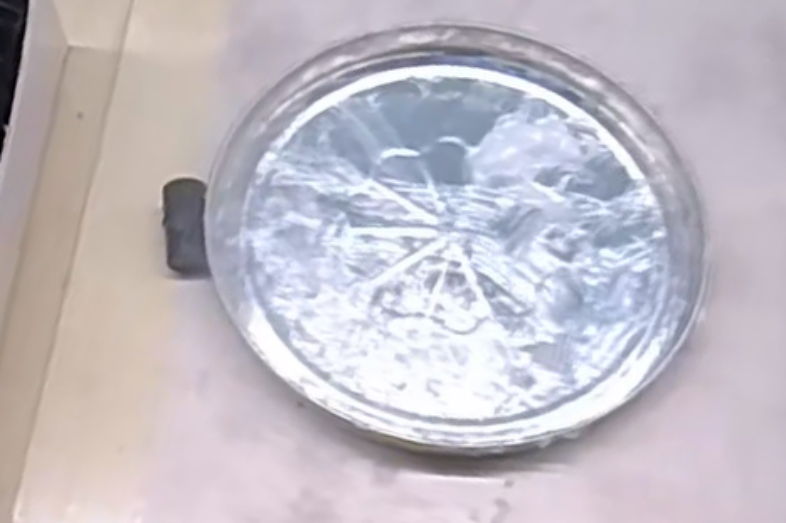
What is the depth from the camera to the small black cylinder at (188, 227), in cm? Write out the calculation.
Edge pixels: (183, 177), (186, 277)
True span across the view ≈ 2.6 cm
Span in the image = √((186 − 183)² + (277 − 177)²) = 100 px
Focal length ≈ 1040 px
Depth = focal length × true span / span in the image = 1040 × 2.6 / 100 = 27.0 cm
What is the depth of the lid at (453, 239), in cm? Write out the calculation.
Edge pixels: (205, 239), (706, 239)
True span across the view ≈ 13.5 cm
Span in the image = 706 − 205 = 501 px
Depth = focal length × true span / span in the image = 1040 × 13.5 / 501 = 28.0 cm
